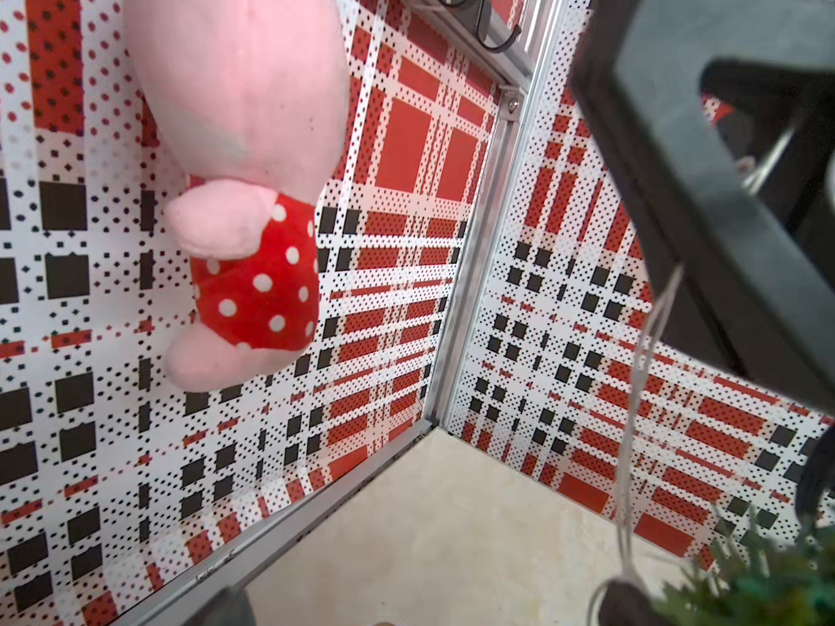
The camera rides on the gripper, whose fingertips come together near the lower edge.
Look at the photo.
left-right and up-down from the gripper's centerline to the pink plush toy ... 6.5cm left / 11.1cm up
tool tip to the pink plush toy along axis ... 11.6cm
